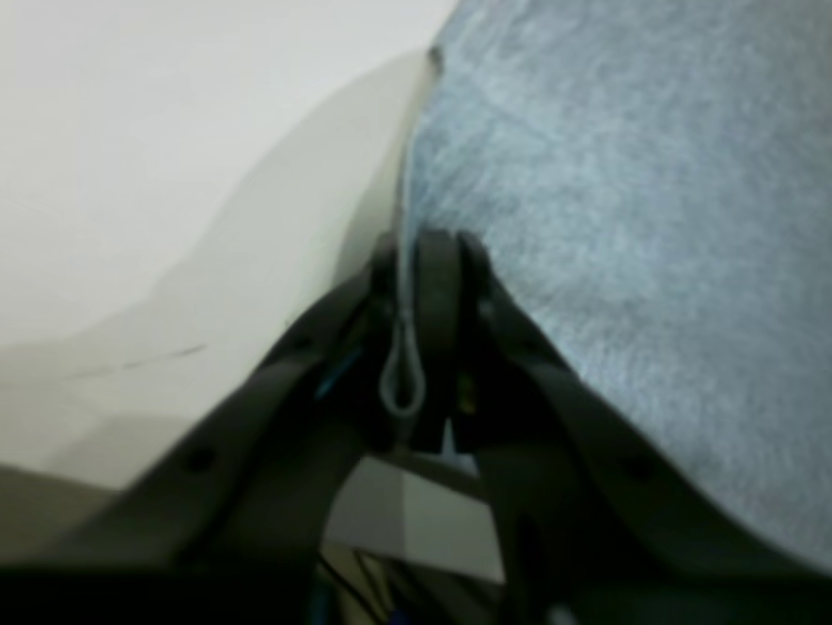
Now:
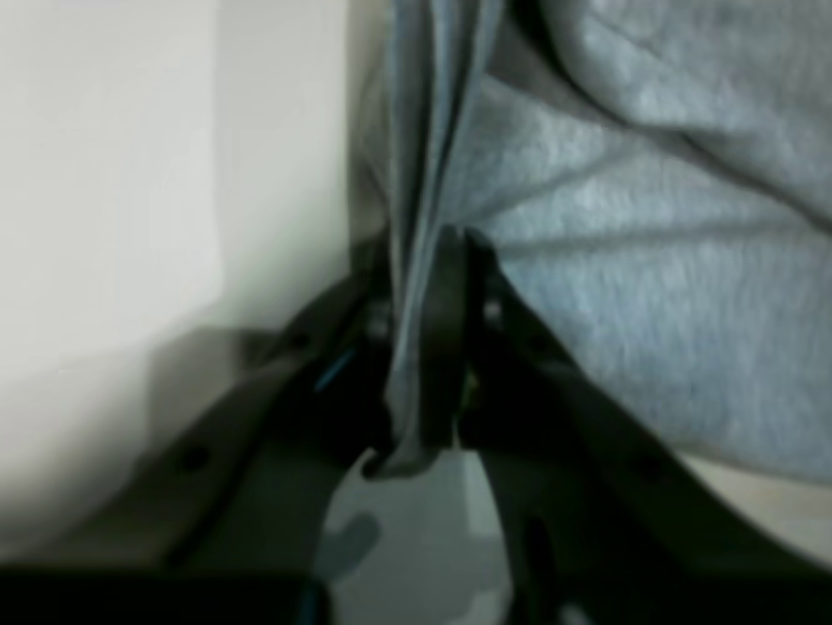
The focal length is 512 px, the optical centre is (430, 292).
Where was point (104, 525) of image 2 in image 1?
on the gripper
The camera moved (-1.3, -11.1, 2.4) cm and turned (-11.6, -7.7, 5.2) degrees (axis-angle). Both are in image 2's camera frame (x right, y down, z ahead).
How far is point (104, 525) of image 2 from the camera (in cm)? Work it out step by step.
Same point in image 1: it moves with the camera, so can't triangulate
Estimated depth ≈ 5.3 cm
